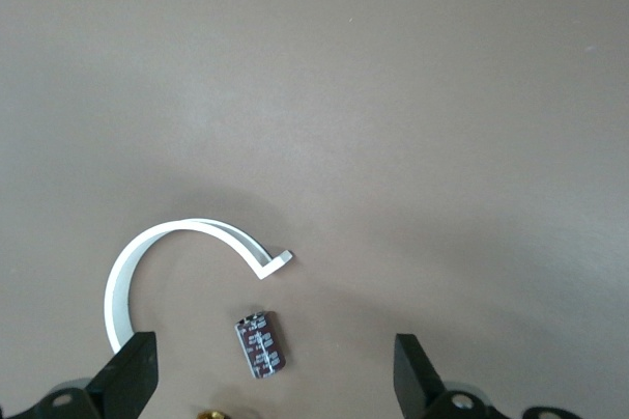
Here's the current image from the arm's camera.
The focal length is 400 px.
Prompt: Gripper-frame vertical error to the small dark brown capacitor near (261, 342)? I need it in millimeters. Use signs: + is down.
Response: 64

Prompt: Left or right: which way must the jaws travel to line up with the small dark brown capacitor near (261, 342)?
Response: left

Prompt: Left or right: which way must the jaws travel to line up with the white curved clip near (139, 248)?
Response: left

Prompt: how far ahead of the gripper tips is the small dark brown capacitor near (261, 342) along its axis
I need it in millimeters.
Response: 156

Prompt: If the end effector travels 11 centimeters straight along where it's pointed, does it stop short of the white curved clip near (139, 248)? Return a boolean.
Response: true

